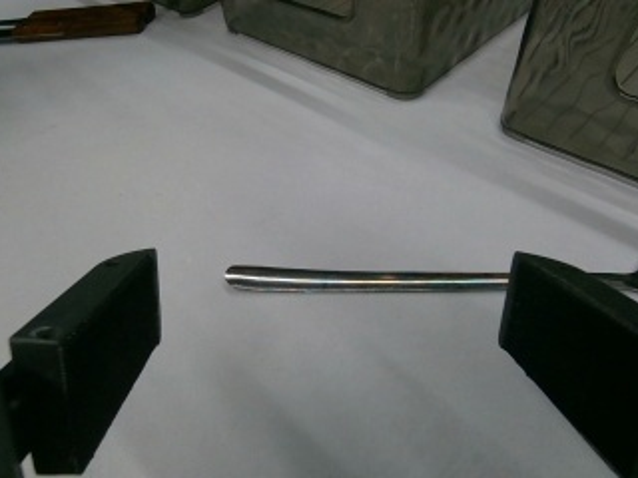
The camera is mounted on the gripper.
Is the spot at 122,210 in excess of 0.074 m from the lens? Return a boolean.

True

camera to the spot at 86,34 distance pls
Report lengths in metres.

0.295 m.

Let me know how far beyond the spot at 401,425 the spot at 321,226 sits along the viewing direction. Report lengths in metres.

0.048 m.

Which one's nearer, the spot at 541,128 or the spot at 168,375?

The spot at 168,375.

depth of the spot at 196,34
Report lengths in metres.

0.284 m.

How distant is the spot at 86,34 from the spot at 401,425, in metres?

0.323 m.

